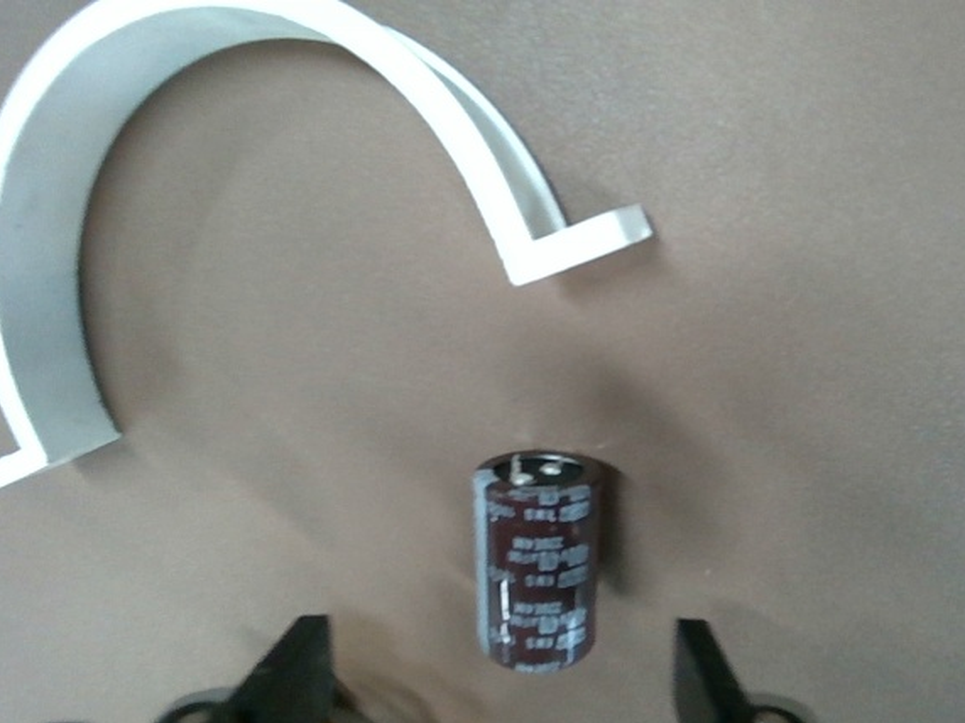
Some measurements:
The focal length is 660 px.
[request] What width must the gripper clear to close on the electrolytic capacitor near (541,558)? Tell me briefly.
[reply] About 2.9 cm, judging by the image.
[request] If you measured the electrolytic capacitor near (541,558) with a tape, what would you get along its longest side? Tell me briefly.
[reply] It's 5.3 cm long.
[request] So how far away from us is the electrolytic capacitor near (541,558) in this picture? Tell me briefly.
[reply] It's roughly 14.7 cm from the lens.
[request] The white curved clip near (129,85) is how far from the electrolytic capacitor near (541,558)? Tell me briefly.
[reply] ~15.6 cm
[request] Tell me how far into the scene the white curved clip near (129,85) sits, measured from the camera. Tell me briefly.
[reply] Approximately 16.4 cm.
